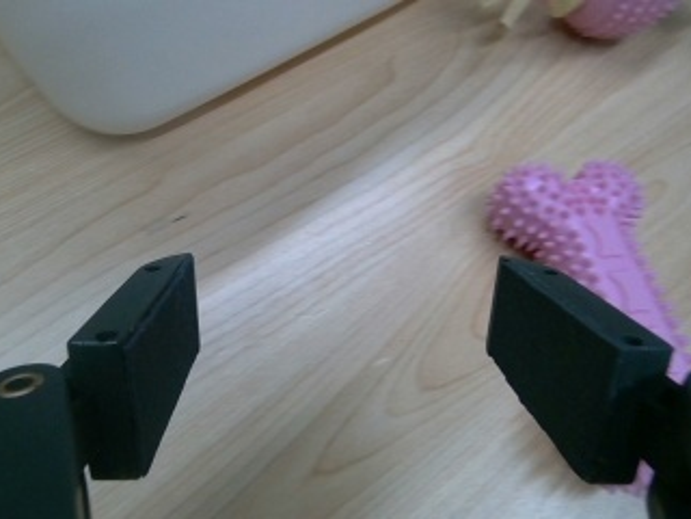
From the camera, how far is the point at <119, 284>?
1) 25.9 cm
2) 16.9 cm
2

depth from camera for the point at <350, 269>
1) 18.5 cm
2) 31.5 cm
1

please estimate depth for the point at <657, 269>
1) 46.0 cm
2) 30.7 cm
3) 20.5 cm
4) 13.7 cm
3

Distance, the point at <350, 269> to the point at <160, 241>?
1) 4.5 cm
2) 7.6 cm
2

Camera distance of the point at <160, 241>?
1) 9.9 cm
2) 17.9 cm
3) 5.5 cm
2

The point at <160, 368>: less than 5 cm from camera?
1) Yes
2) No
2

